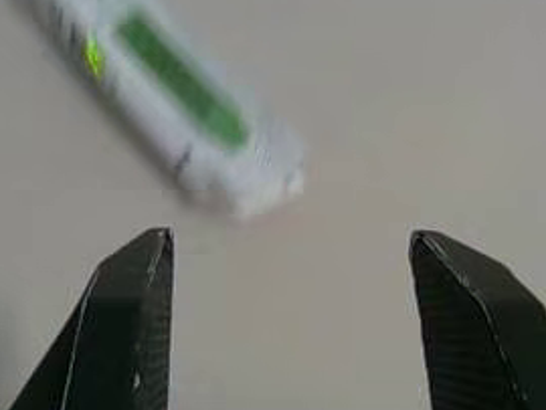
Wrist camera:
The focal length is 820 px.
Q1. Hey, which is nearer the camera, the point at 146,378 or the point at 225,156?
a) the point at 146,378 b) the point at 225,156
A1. a

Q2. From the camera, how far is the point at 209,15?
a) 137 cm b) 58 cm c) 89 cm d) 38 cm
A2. d

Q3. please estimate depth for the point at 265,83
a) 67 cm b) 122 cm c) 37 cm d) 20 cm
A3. c

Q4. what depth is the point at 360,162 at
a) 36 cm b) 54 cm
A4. a

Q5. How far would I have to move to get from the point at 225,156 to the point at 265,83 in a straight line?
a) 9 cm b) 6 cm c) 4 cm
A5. b

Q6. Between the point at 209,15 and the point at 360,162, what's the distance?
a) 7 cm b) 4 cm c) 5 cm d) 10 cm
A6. d

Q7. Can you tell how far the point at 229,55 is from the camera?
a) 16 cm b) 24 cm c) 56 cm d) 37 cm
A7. d

